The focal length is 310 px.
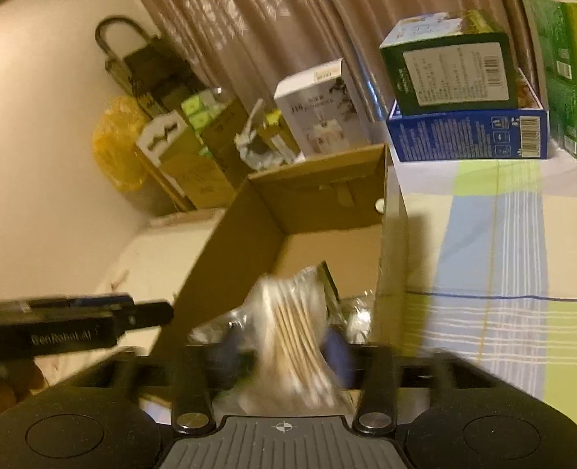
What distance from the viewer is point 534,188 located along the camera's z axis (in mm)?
349

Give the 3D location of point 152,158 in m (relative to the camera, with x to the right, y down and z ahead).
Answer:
(-0.636, -0.365, 1.341)

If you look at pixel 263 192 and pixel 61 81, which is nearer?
pixel 263 192

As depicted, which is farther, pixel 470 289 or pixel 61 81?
pixel 61 81

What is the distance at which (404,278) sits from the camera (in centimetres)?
33.4

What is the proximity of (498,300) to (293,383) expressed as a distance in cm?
28.3

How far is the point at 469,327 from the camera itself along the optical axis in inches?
10.97

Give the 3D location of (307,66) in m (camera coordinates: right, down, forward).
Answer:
(0.103, -0.892, 1.471)

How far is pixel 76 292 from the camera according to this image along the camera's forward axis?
1.326 m

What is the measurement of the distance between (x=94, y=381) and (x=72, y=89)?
71.05 inches

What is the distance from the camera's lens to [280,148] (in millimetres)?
1169

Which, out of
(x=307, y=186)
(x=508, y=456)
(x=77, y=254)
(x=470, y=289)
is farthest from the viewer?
(x=77, y=254)

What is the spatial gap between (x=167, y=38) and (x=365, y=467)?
2234mm

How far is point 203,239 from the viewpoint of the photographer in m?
1.238

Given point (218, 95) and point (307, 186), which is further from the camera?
point (218, 95)

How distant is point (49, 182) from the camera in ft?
3.911

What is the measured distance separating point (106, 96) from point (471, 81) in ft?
5.711

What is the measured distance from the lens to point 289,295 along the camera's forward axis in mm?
146

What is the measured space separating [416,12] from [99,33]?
1.712 metres

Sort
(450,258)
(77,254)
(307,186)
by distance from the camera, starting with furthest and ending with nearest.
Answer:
(77,254)
(307,186)
(450,258)

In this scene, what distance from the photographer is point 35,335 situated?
112 millimetres

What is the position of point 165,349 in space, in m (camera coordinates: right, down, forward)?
(-0.126, 0.115, 0.284)

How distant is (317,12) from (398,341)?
58.41 inches
